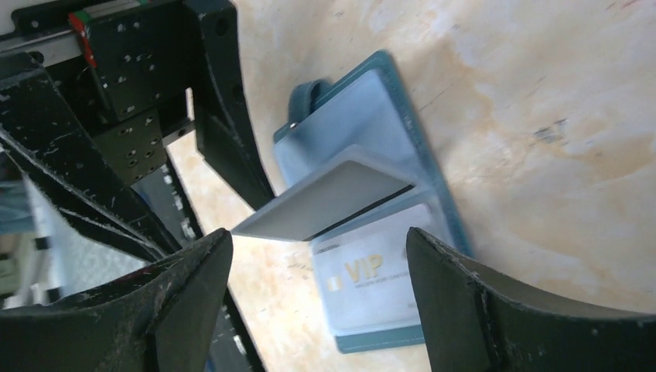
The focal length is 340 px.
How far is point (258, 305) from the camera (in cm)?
27.9
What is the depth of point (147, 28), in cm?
13.5
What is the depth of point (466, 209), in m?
0.167
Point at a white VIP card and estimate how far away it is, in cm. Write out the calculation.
Location: (358, 259)
Edges: (368, 224), (397, 327)
Apparent span = √((397 - 368)² + (327 - 224)²) = 107 px
Physical span ≈ 5.7 cm
Depth = focal length · physical span / apparent span = 340 · 5.7 / 107 = 18.1 cm
